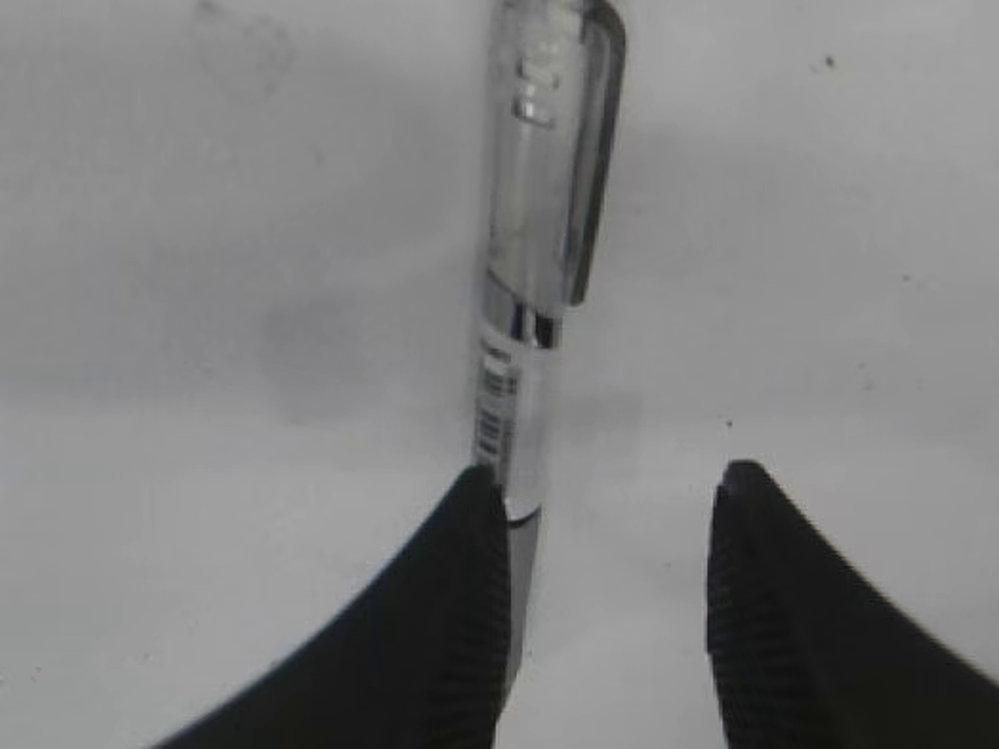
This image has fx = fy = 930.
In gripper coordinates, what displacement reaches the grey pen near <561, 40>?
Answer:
Left by 0.005 m, up by 0.055 m, forward by 0.015 m
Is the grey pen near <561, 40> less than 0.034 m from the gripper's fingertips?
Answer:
Nope
